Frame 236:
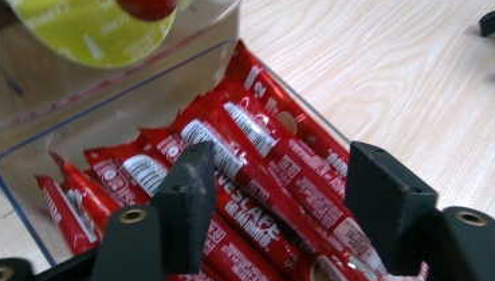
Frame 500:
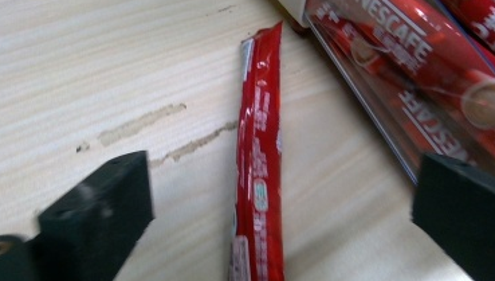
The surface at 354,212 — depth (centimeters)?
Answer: roughly 13.1 cm
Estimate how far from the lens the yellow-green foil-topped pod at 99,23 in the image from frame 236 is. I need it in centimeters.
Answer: roughly 9.3 cm
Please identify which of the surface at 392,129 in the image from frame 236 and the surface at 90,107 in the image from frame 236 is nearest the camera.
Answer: the surface at 90,107 in the image from frame 236
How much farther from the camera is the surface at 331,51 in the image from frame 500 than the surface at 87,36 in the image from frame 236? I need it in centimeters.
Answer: 5.3 cm
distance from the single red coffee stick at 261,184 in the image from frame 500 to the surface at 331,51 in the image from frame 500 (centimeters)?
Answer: roughly 7.7 cm
